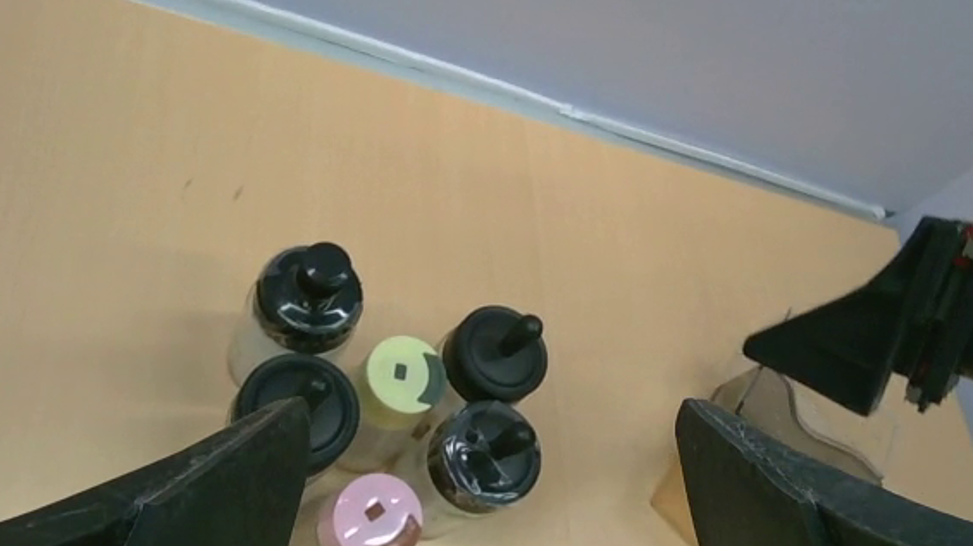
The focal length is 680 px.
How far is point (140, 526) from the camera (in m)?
0.09
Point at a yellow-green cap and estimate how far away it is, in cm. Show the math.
Pixel: (402, 383)
Edge pixels: (402, 336), (402, 426)
Span in the image = 426 − 336 = 90 px
Actual span ≈ 5.0 cm
Depth = focal length × actual span / span in the image = 680 × 5.0 / 90 = 37.8 cm
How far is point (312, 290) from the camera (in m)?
0.34
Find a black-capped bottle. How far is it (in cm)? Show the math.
Pixel: (302, 309)
Edge pixels: (275, 255), (301, 352)
Span in the image = √((301 − 275)² + (352 − 255)²) = 100 px
Actual span ≈ 5.4 cm
Depth = focal length × actual span / span in the image = 680 × 5.4 / 100 = 36.7 cm
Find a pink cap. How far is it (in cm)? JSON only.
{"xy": [367, 526], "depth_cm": 33.2}
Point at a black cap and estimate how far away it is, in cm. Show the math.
Pixel: (493, 353)
Edge pixels: (443, 353), (546, 353)
Span in the image = 546 − 443 = 103 px
Actual span ≈ 6.5 cm
Depth = focal length × actual span / span in the image = 680 × 6.5 / 103 = 42.9 cm
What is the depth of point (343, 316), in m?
0.36
